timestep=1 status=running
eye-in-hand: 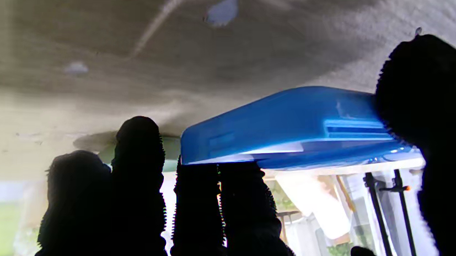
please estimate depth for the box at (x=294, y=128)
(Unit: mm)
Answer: 84
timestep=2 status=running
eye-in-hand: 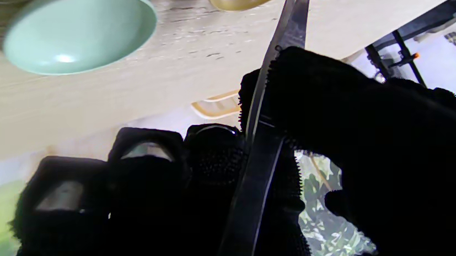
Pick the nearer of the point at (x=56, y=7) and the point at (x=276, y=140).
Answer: point at (x=276, y=140)
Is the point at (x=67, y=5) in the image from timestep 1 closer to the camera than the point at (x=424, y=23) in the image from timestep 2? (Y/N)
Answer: Y
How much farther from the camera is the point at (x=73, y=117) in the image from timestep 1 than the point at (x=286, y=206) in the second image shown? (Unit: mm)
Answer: 67
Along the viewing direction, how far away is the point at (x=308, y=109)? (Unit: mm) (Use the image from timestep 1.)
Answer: 83
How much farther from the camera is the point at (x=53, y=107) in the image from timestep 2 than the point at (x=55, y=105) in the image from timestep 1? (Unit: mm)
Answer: 191
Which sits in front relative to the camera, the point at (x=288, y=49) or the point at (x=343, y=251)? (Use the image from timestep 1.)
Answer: point at (x=288, y=49)
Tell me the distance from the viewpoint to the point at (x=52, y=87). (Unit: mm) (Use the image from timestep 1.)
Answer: 118
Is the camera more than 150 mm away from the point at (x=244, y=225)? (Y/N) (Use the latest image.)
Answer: N
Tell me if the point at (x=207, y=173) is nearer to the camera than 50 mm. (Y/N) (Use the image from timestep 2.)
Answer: N
